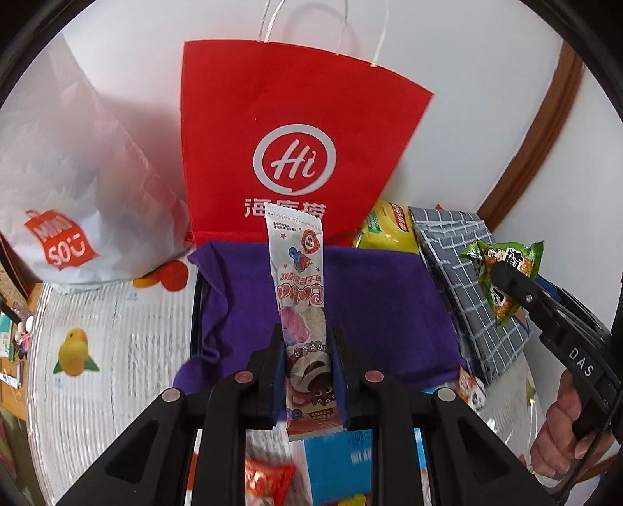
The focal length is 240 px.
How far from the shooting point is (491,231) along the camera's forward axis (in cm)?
53.4

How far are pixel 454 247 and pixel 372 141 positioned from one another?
1.031ft

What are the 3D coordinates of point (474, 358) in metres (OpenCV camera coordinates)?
(0.260, 0.138, 0.287)

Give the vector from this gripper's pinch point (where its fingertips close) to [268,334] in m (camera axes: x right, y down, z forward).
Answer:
(-0.045, 0.040, 0.139)

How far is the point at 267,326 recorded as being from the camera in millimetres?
275

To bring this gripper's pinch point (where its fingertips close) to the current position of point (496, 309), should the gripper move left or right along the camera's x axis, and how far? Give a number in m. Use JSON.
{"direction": "right", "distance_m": 0.133}

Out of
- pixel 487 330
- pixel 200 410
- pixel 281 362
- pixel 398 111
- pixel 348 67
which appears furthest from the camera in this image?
pixel 487 330

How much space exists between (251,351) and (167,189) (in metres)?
0.23

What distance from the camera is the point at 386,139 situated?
0.688 feet

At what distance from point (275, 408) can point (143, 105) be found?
1.140ft

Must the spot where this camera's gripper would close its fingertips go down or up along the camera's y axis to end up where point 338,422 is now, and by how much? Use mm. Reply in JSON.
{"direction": "down", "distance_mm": 44}

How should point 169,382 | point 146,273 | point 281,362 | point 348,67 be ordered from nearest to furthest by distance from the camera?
point 281,362
point 348,67
point 169,382
point 146,273

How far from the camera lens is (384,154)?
22.6 centimetres

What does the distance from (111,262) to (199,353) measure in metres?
0.15

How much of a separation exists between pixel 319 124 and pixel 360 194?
104 millimetres

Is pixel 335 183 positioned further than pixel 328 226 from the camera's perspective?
No

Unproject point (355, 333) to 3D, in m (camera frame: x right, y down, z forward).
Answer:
(0.061, 0.081, 0.294)

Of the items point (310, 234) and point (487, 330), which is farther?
point (487, 330)

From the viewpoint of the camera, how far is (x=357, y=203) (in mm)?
282

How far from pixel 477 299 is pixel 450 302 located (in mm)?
93

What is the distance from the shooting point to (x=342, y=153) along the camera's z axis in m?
0.22

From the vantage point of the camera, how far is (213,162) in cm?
20.4

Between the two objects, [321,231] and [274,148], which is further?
[274,148]

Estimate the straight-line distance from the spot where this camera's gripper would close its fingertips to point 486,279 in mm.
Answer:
138

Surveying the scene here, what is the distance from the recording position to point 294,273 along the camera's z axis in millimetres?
117

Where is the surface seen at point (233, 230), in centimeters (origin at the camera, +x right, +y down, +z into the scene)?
(-9.2, -4.9, 28.6)

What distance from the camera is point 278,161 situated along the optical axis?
220 millimetres
